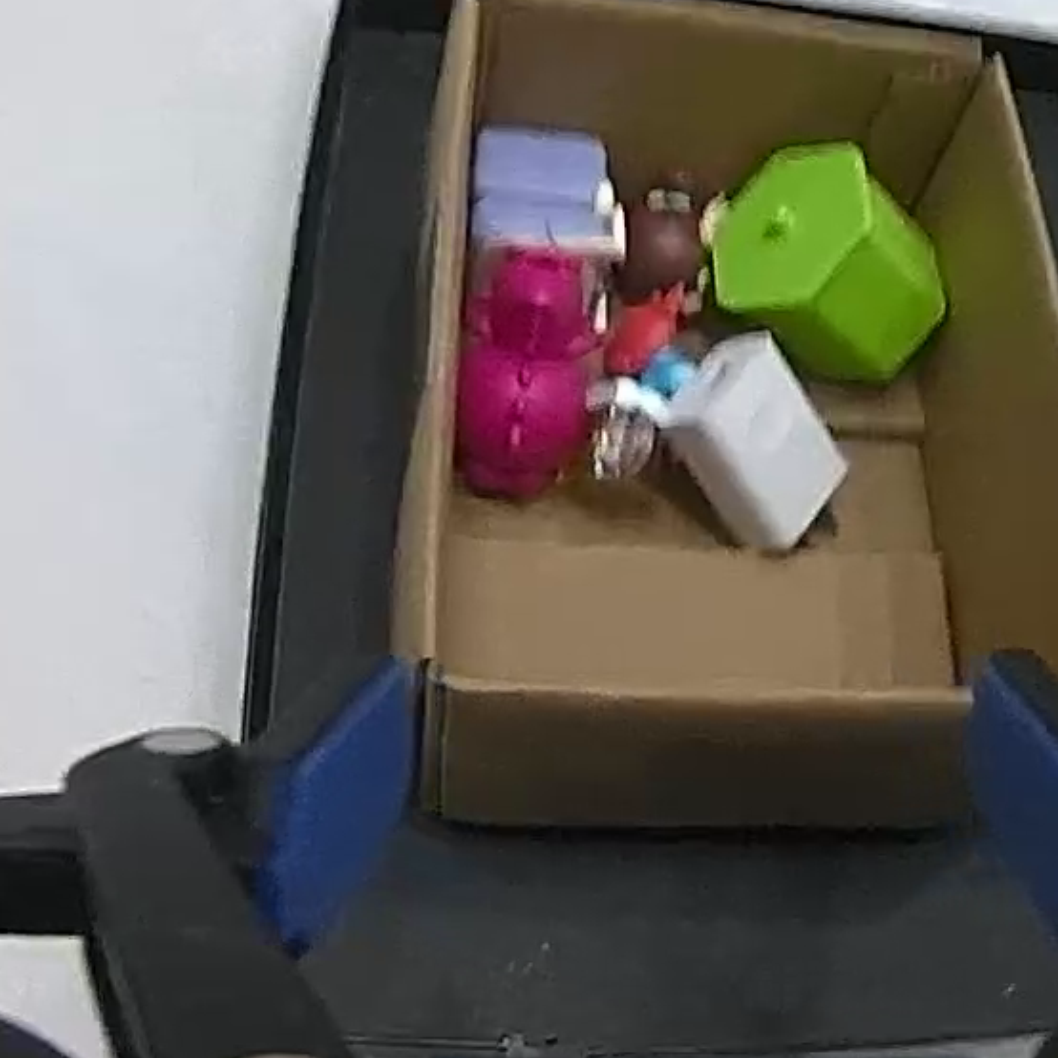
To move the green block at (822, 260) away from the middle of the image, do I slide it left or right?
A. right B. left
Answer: A
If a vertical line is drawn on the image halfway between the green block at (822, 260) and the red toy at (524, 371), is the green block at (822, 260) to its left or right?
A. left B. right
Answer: B
